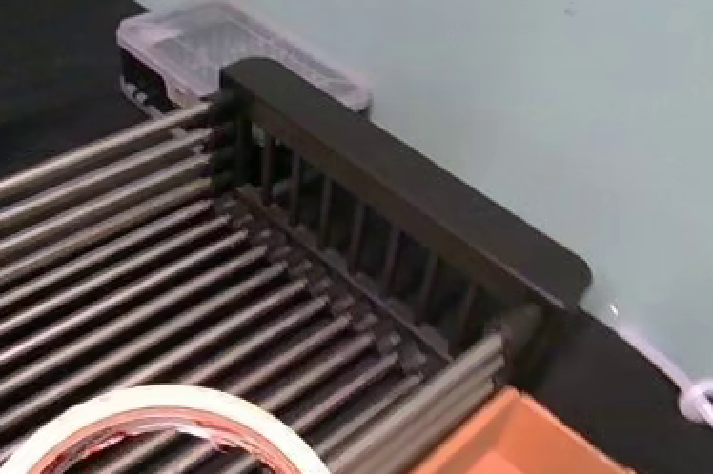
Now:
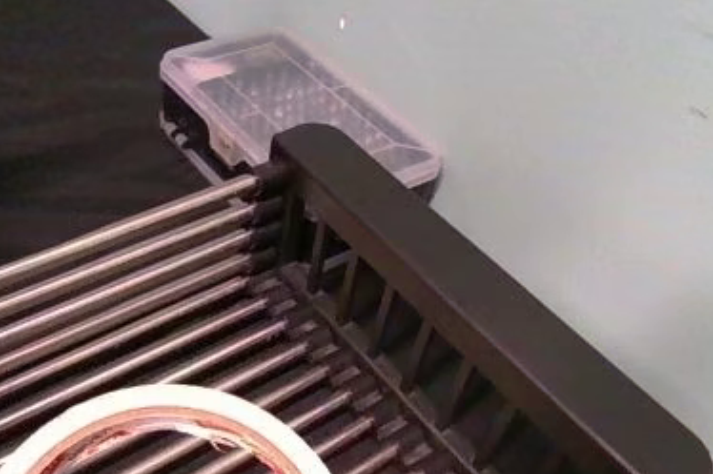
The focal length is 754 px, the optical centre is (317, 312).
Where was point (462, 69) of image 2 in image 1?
[378, 6]
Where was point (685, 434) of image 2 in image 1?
[568, 254]
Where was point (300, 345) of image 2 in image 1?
[260, 248]
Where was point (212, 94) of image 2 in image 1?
[165, 51]
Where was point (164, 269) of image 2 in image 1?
[138, 188]
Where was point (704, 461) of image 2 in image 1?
[583, 270]
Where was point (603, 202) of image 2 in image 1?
[502, 100]
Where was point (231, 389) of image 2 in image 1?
[204, 286]
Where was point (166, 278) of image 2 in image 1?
[140, 198]
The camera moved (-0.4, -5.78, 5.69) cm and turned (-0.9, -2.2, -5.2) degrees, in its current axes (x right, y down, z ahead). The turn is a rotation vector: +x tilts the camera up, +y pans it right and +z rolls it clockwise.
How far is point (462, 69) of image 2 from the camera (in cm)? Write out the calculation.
Same point in image 1: (378, 6)
Lens distortion: small
With the camera's turn undone = (378, 6) rotated by (0.9, 2.2, 5.2) degrees = (436, -1)
Parallax in y = -1 - 69 = -70 px
Pixels from centre = -1 - 312 = -313 px
Depth = (focal length * move down - pixels from centre * move ahead) / parallax = (754 * (-5.78) - (-313) * 5.69) / (-70) = (-4358.12 - (-1780.97)) / (-70) = -2577.15 / (-70) = 36.8 cm
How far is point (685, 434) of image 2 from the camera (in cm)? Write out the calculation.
Same point in image 1: (568, 254)
Lens distortion: small
With the camera's turn undone = (568, 254) rotated by (0.9, 2.2, 5.2) degrees = (606, 266)
Parallax in y = 266 - 434 = -168 px
Pixels from centre = 266 - 312 = -46 px
Depth = (focal length * move down - pixels from centre * move ahead) / parallax = (754 * (-5.78) - (-46) * 5.69) / (-168) = (-4358.12 - (-261.74)) / (-168) = -4096.38 / (-168) = 24.4 cm
